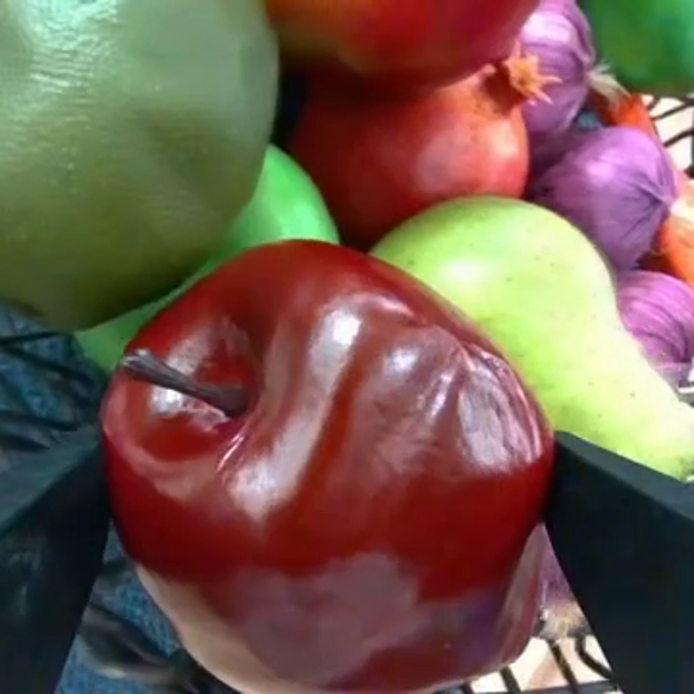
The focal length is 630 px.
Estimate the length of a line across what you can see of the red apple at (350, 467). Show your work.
Actual size ≈ 6.7 cm
Edge pixels: (106, 467), (552, 467)
Size in pixels = 552 - 106 = 446 px
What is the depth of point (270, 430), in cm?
8.6
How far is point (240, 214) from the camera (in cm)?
12.9
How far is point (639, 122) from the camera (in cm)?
22.5
